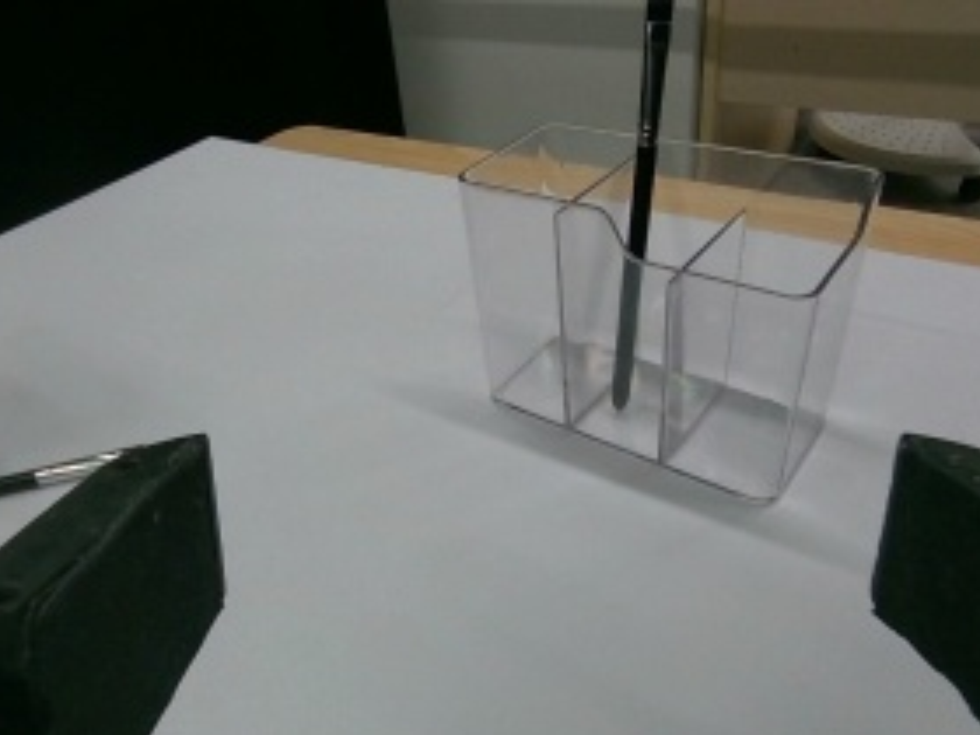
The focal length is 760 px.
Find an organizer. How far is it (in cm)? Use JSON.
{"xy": [547, 218], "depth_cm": 25.1}
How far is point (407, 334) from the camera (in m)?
0.381
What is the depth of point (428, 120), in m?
1.774
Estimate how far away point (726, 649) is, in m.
0.226
